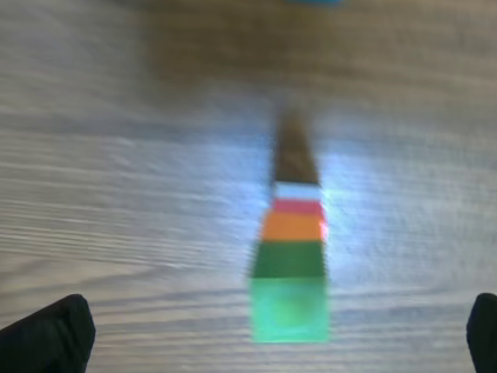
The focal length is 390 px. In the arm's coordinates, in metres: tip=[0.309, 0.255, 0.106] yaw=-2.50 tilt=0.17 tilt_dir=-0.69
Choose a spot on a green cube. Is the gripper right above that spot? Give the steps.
Green cube: at (288, 308)
Going straight down, the gripper lands at: (280, 254)
Error right in the picture ~ 0.003 m
Error up in the picture ~ -0.014 m
Picture right, in the arm's axes = (cos(yaw), sin(yaw)) = (cos(-2.50), sin(-2.50)) = (-0.801, -0.598)
Picture up, in the arm's axes = (-sin(yaw), cos(yaw)) = (0.598, -0.801)
Move = error right * picture right + error up * picture up = 0.003 * (-0.801, -0.598) + (-0.014) * (0.598, -0.801) = (-0.011, 0.009) m
New position = tip + move = (0.309, 0.255) + (-0.011, 0.009) = (0.298, 0.264) m
Length of the move = sqrt((-0.011)**2 + 0.009**2) = 0.014 m
Lined up (within 0.02 m)? 0.014 < 0.02, so yes
